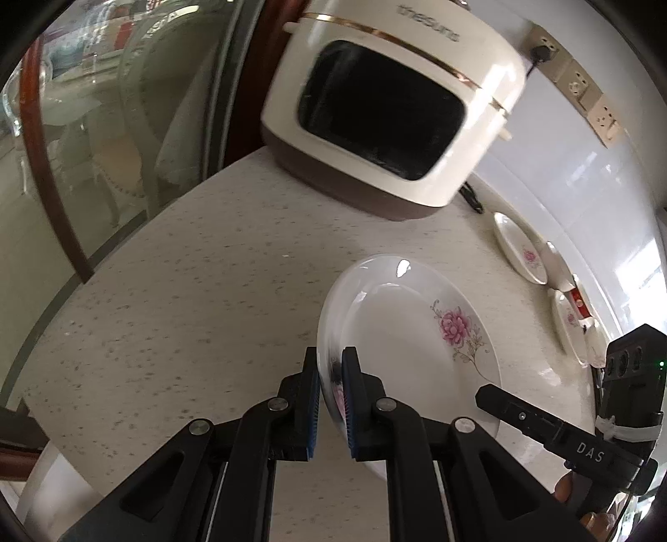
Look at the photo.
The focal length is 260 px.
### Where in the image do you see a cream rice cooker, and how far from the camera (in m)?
(387, 104), 0.131 m

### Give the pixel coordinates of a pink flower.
(455, 327)

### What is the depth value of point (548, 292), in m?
About 0.339 m

